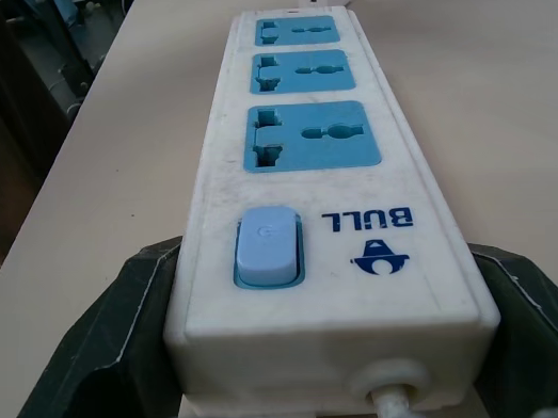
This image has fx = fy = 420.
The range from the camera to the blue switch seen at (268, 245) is 2.9 in.
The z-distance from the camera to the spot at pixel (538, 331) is 2.4 in.
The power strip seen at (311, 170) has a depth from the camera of 3.9 in.
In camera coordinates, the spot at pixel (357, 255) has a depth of 3.0 in.
